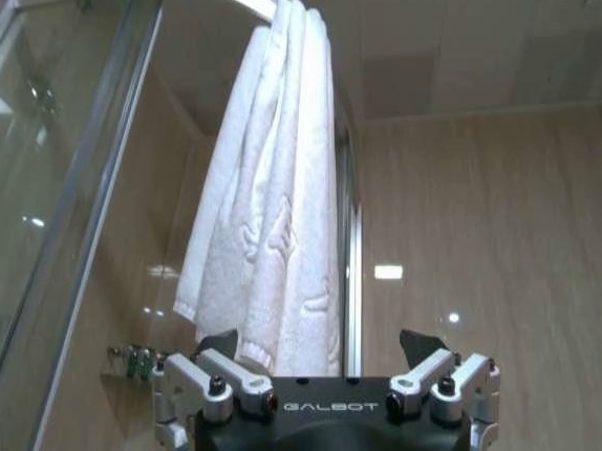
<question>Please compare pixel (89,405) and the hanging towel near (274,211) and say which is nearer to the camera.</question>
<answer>the hanging towel near (274,211)</answer>
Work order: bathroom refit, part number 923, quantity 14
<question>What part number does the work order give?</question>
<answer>923</answer>
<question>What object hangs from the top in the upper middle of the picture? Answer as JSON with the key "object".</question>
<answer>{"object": "towel"}</answer>
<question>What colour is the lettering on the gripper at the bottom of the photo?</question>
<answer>White or light grey</answer>
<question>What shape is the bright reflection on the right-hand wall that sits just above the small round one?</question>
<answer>It is a small rectangle.</answer>
